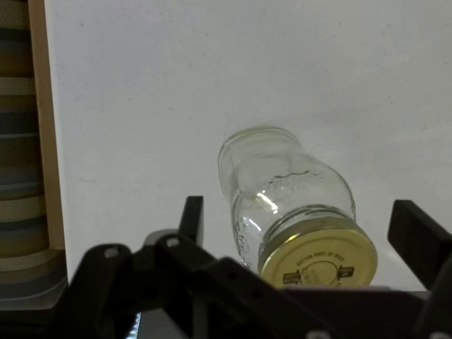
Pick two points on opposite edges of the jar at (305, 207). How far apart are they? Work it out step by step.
True size ~ 7.8 cm
Edge pixels: (232, 226), (352, 196)
Apparent size = sqrt((352 - 232)**2 + (226 - 196)**2) = 124 px
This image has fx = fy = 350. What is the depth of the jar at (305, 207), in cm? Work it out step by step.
Distance from the camera = focal length * true size / apparent size = 350 * 7.8 / 124 = 22.0 cm
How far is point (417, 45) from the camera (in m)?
0.327
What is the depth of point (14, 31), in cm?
32.9
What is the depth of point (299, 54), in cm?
31.7
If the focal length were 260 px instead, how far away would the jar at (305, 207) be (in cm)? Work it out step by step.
Distance from the camera = focal length * true size / apparent size = 260 * 7.8 / 124 = 16.4 cm
